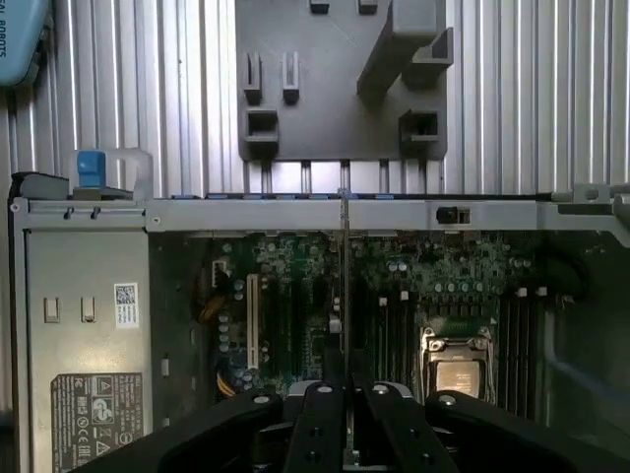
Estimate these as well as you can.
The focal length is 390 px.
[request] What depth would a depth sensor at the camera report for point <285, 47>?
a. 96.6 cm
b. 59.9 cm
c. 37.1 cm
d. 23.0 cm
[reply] c
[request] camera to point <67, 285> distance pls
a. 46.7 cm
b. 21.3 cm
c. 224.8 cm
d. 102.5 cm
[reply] b
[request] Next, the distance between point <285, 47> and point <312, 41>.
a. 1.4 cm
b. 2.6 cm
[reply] b
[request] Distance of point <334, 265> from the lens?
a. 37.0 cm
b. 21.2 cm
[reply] a
